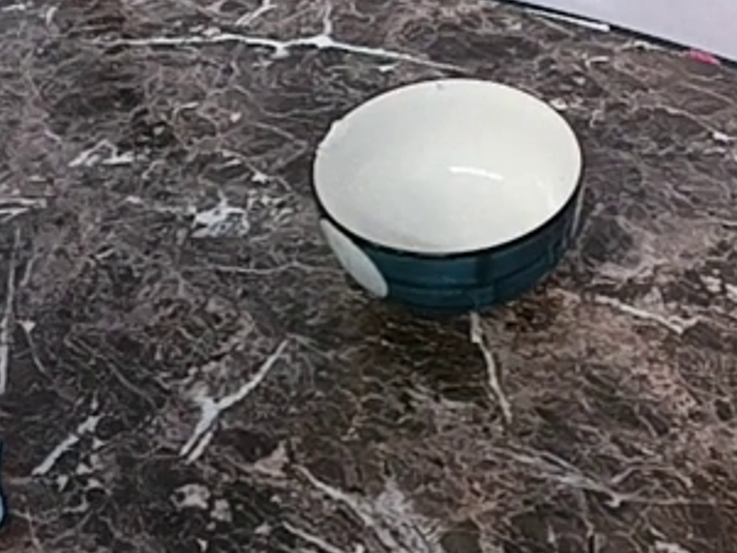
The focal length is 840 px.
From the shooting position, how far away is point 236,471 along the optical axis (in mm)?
336

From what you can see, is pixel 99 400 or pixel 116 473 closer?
pixel 116 473

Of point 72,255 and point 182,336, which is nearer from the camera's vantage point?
point 182,336

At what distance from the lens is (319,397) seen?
354 millimetres

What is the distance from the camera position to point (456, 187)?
38.7cm

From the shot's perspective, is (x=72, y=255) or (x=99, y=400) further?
(x=72, y=255)

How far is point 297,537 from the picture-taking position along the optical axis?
312 mm

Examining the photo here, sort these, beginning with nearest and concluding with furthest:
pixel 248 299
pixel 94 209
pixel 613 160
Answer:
1. pixel 248 299
2. pixel 613 160
3. pixel 94 209

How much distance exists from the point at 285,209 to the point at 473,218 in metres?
0.105

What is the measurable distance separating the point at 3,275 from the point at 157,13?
256 millimetres

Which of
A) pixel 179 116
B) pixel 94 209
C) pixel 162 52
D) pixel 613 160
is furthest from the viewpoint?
pixel 162 52

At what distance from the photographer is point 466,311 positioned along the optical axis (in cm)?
34.5

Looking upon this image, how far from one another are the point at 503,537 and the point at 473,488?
0.077ft

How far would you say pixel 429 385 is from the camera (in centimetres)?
35.0

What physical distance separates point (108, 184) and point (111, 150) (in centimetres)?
3.3

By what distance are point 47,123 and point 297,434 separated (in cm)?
30.8

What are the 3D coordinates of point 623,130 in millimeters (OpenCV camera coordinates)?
(137, -81, 438)

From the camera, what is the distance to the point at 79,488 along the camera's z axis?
13.38 inches

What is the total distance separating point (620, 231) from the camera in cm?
39.2

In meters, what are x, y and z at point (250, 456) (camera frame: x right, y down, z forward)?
(-0.049, 0.074, 0.339)

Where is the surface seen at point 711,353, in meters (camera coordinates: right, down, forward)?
(0.147, 0.031, 0.340)

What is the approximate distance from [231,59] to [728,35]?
31.9 centimetres

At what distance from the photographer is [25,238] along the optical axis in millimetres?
452
